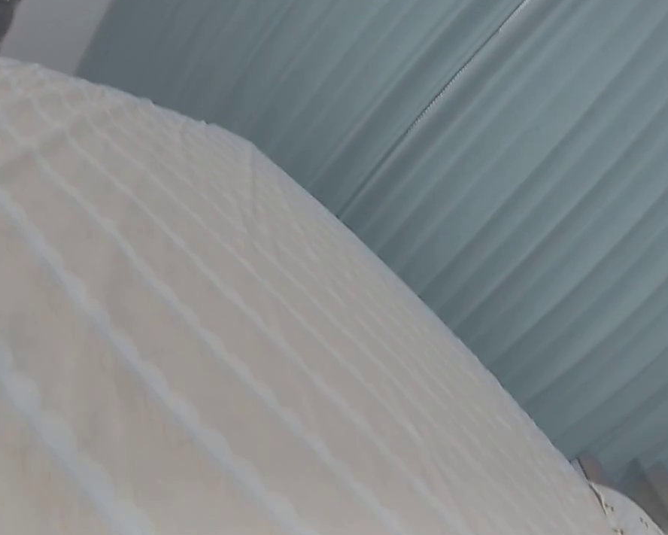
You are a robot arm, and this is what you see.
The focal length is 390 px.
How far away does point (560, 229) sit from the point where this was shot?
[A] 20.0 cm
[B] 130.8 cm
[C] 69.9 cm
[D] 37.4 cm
B
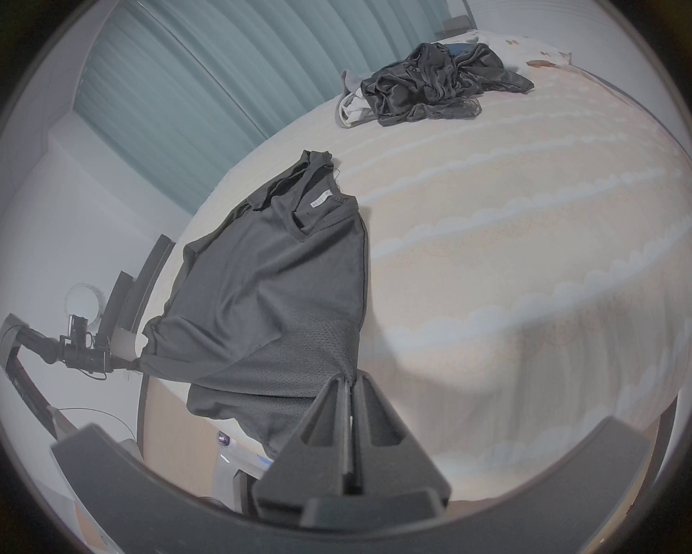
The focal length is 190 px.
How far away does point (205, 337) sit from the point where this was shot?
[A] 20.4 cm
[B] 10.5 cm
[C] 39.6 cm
A
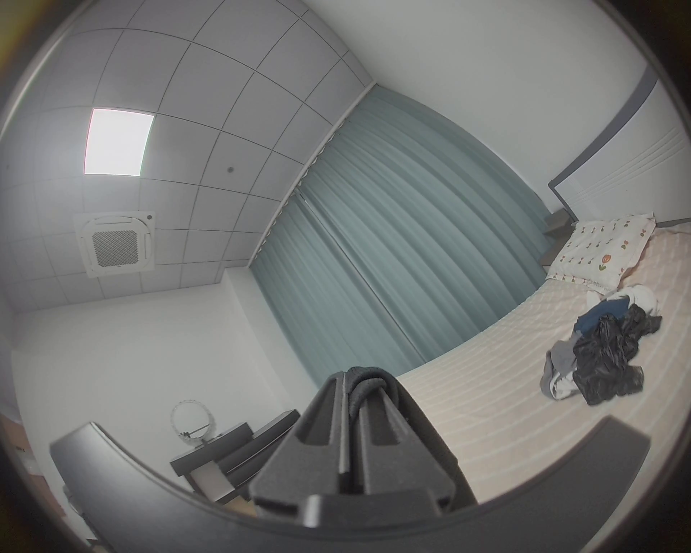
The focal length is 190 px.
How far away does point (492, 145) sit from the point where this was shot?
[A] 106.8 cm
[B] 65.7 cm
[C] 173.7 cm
A
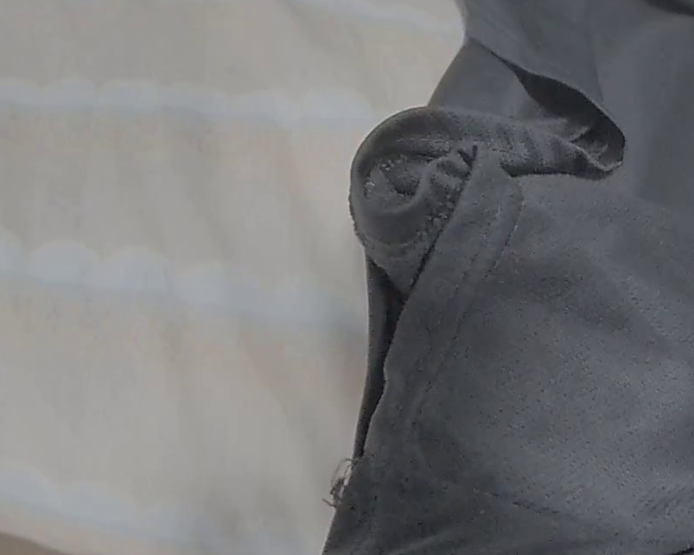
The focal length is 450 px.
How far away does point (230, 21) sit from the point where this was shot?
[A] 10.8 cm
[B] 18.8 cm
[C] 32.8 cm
B
